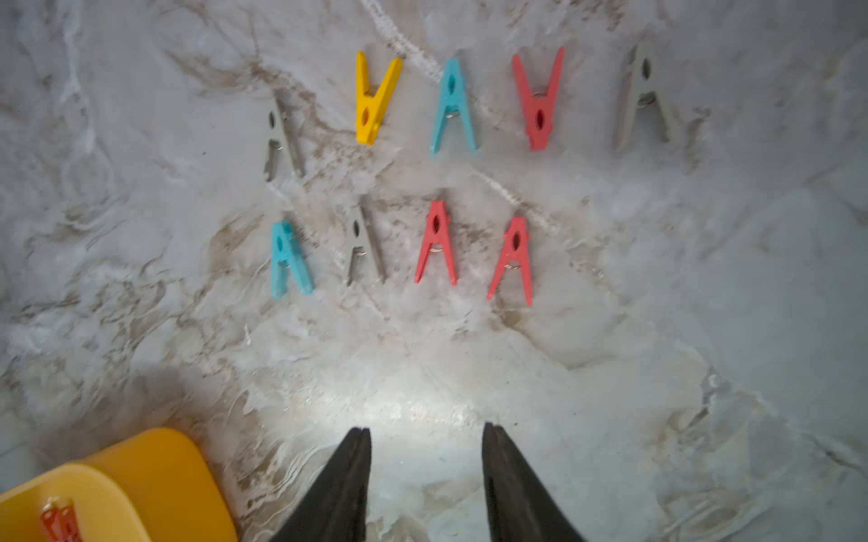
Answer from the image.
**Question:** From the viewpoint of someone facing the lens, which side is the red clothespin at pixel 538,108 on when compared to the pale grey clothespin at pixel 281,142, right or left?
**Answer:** left

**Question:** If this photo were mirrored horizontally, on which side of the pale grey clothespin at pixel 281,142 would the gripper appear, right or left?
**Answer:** left

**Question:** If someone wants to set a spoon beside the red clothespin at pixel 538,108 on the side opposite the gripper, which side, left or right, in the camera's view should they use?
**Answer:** right

